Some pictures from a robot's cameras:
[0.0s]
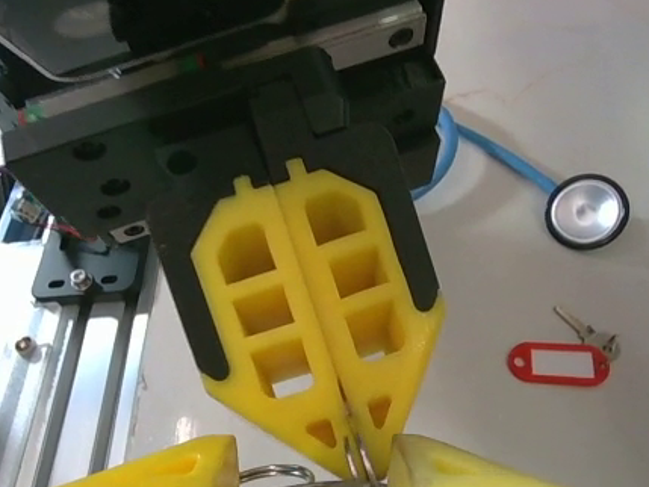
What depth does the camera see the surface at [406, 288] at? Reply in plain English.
The depth is 116 millimeters.

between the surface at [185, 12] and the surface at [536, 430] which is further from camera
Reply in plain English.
The surface at [536, 430] is farther.

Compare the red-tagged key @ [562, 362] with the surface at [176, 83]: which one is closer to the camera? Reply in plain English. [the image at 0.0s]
The surface at [176, 83], it seems.

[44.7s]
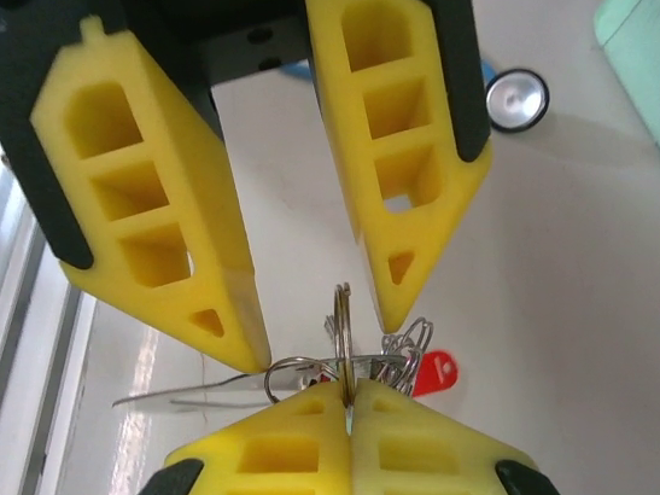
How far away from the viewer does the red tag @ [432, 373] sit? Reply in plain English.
It's 272 millimeters away.

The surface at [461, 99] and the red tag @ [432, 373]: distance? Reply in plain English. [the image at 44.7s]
Estimated: 220 millimeters.

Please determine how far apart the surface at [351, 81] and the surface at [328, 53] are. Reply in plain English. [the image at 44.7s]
6 millimeters or so.

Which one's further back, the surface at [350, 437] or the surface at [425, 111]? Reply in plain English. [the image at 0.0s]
The surface at [425, 111] is further away.

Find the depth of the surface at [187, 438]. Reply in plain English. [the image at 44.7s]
Roughly 259 millimeters.

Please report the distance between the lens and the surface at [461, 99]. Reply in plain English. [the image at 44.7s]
Estimated at 79 millimeters.

